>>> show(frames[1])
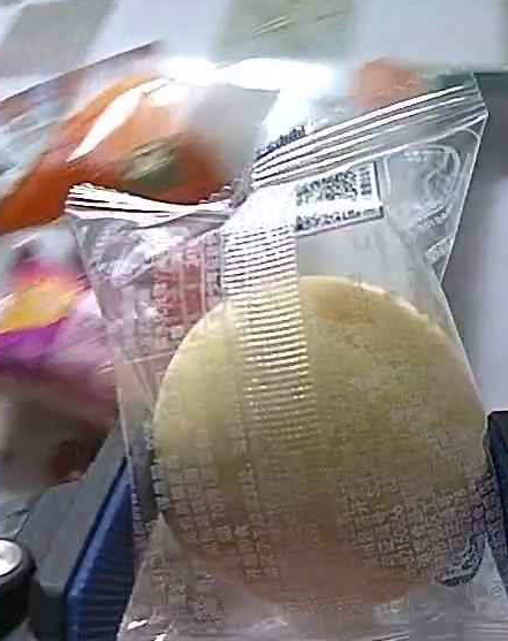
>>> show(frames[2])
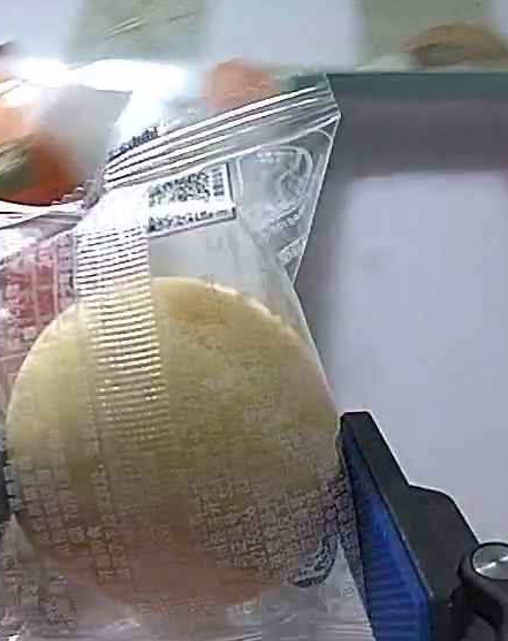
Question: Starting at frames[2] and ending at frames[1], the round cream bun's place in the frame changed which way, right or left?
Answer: Right.

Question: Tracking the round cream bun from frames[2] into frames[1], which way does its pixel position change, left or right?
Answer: Right.

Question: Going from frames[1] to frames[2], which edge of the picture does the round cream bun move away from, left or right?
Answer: Right.

